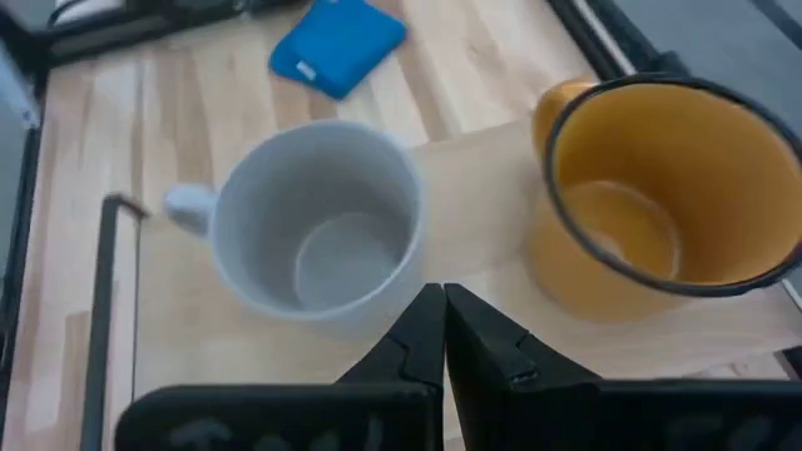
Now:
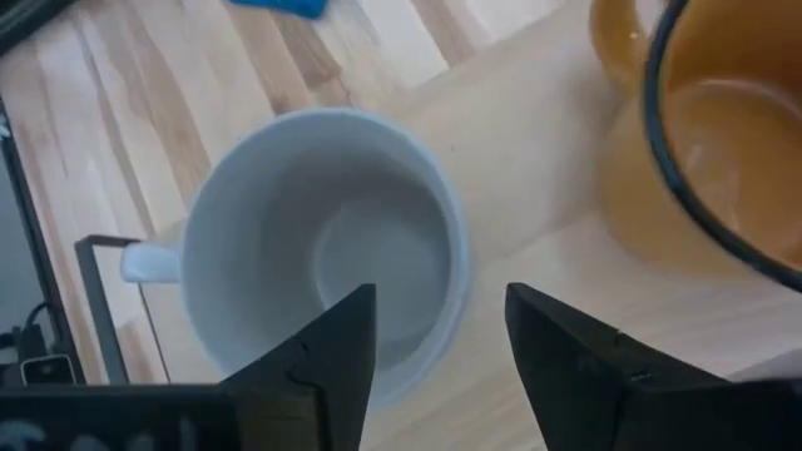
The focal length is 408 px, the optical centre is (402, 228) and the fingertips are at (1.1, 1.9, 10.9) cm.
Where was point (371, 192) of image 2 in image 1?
[357, 209]
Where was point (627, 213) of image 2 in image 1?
[541, 257]
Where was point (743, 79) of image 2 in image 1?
[624, 184]
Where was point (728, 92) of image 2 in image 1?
[615, 192]
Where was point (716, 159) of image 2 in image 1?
[609, 241]
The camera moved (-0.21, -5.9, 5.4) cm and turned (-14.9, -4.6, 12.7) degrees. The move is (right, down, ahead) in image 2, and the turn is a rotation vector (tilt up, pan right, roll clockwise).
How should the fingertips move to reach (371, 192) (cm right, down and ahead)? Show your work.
Match in image 1: (357, 209)
Lens distortion: small
With the camera's turn undone = (357, 209) rotated by (14.9, 4.6, -12.7) degrees = (373, 108)
Disparity in y = 108 - 192 = -84 px
Pixels from centre = 108 - 228 = -120 px
Depth = (focal length * move down - pixels from centre * move ahead) / disparity = (408 * (-5.9) - (-120) * 5.4) / (-84) = (-2407.2 - (-648)) / (-84) = -1759.2 / (-84) = 20.9 cm
Right of the camera = (x - centre x) * depth / focal length = (371 - 402) * 20.9 / 408 = -1.6 cm
Down from the camera = (y - centre y) * depth / focal length = (192 - 228) * 20.9 / 408 = -1.8 cm
Offset = (right, down, depth) - fingertips = (-1.6, -1.8, 20.9) - (1.1, 1.9, 10.9) = (-2.7, -3.7, 10.0) cm
Would the fingertips close on that exact spot? no
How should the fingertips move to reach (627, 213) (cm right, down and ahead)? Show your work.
Match in image 1: (541, 257)
Lens distortion: small
With the camera's turn undone = (541, 257) rotated by (14.9, 4.6, -12.7) degrees = (574, 113)
Disparity in y = 113 - 213 = -100 px
Pixels from centre = 113 - 228 = -115 px
Depth = (focal length * move down - pixels from centre * move ahead) / disparity = (408 * (-5.9) - (-115) * 5.4) / (-100) = (-2407.2 - (-621)) / (-100) = -1786.2 / (-100) = 17.9 cm
Right of the camera = (x - centre x) * depth / focal length = (627 - 402) * 17.9 / 408 = 9.9 cm
Down from the camera = (y - centre y) * depth / focal length = (213 - 228) * 17.9 / 408 = -0.7 cm
Offset = (right, down, depth) - fingertips = (9.9, -0.7, 17.9) - (1.1, 1.9, 10.9) = (8.8, -2.6, 7.0) cm
Would the fingertips close on that exact spot? no
